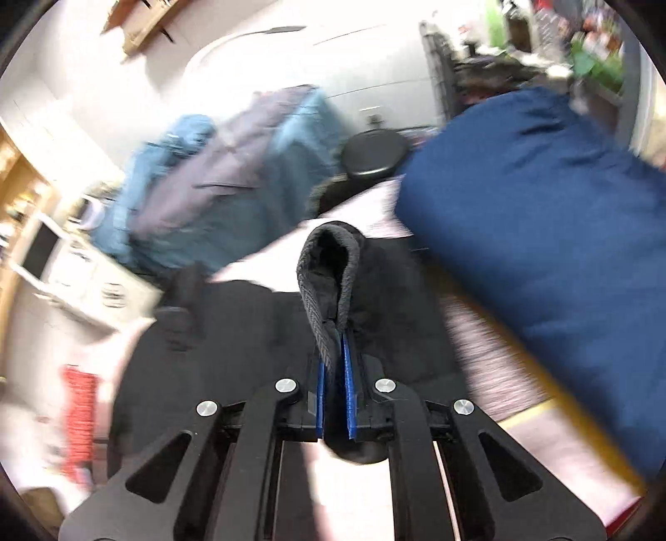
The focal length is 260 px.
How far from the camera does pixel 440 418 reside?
2.56 inches

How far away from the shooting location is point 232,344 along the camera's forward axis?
1.394ft

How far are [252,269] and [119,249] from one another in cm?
138.3

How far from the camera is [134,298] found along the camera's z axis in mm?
1209

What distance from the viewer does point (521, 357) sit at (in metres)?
0.24

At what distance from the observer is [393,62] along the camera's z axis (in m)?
0.85

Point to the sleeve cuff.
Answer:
[329,283]

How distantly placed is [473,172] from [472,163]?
1.2cm

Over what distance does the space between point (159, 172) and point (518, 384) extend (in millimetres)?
1989

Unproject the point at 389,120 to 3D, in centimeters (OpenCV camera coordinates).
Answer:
(29.9, -78.5, 114.3)

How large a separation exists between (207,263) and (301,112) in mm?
958

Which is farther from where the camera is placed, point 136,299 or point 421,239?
point 136,299

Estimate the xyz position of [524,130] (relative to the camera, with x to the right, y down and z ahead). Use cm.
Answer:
(21.1, -15.5, 18.9)

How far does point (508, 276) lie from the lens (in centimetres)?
17.0

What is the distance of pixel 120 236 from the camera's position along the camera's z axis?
122.1 centimetres

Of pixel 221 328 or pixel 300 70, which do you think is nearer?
pixel 221 328

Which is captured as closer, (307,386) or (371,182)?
(307,386)

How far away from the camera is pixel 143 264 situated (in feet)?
4.64
